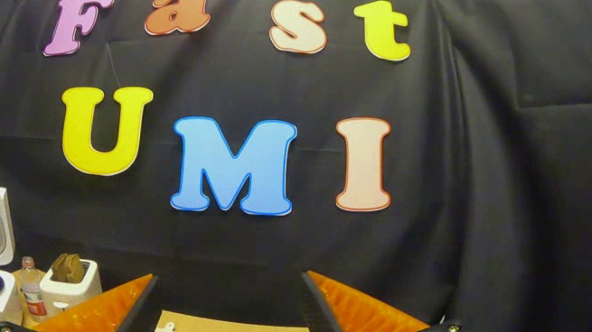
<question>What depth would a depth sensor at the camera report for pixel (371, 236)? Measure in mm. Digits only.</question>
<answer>796</answer>
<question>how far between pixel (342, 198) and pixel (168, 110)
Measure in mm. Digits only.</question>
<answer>550</answer>
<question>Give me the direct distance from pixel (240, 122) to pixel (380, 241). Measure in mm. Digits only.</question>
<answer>550</answer>
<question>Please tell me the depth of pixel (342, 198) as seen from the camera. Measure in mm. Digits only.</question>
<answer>792</answer>
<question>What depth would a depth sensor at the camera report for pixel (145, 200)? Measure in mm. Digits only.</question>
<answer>702</answer>
